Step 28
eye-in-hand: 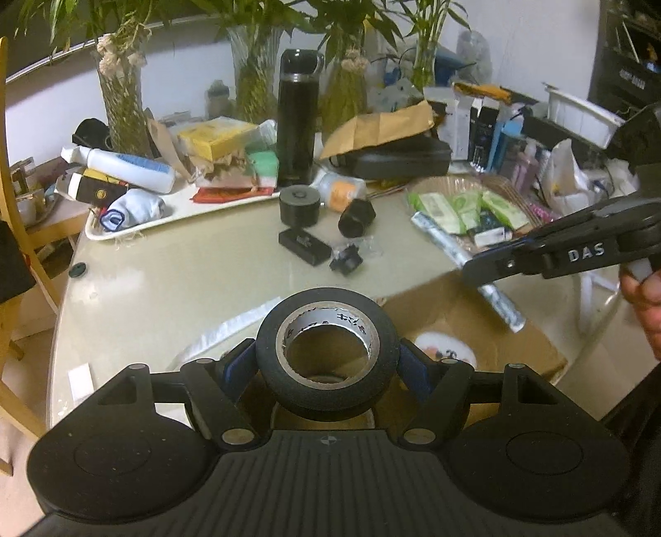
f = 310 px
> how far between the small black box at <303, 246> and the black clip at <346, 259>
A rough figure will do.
6 centimetres
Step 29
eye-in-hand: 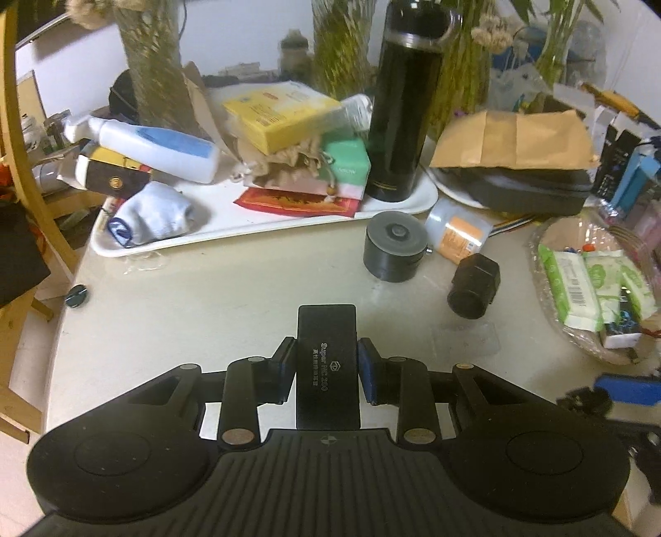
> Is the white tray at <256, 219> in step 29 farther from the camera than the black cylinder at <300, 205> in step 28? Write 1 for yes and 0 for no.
0
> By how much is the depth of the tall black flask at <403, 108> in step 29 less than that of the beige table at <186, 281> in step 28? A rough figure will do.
6 centimetres
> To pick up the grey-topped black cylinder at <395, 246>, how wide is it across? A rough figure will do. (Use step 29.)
6 centimetres
